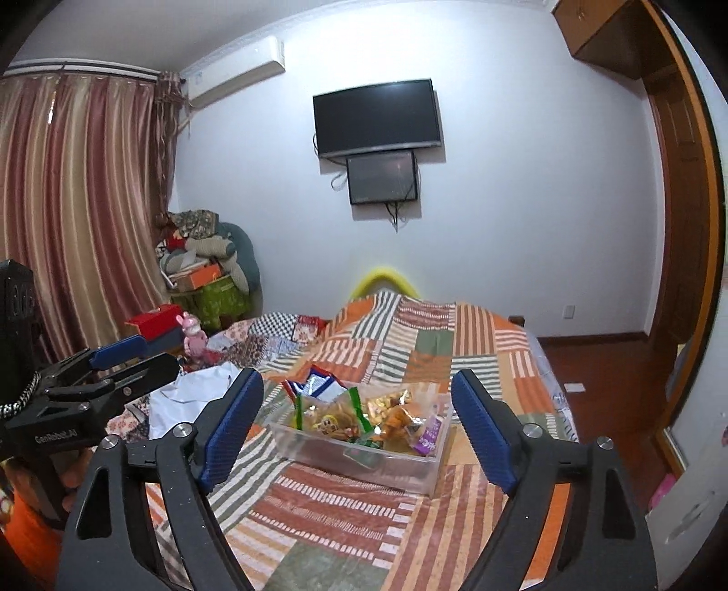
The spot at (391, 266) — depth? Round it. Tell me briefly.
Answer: It's about 172 cm away.
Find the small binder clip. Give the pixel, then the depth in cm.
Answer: The camera can't see the small binder clip from here.
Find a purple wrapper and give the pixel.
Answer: (430, 439)
